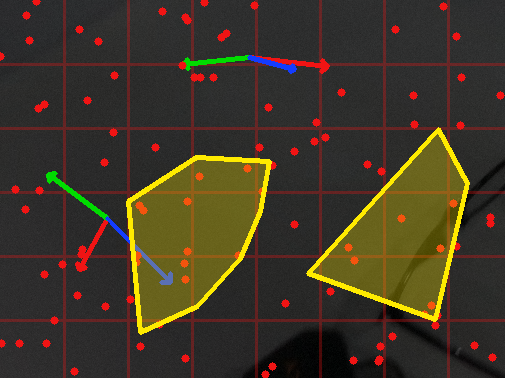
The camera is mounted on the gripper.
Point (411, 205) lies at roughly 16.6 in from the camera.
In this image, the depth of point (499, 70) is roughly 18.6 in.
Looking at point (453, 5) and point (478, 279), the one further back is point (453, 5).
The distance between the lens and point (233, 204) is 17.4 in.
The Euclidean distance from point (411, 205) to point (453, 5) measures 7.8 in.
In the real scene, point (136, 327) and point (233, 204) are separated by 4.4 in, point to point.
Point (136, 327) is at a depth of 15.9 in.
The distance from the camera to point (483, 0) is 20.3 in.
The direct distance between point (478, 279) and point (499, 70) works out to 6.9 in.
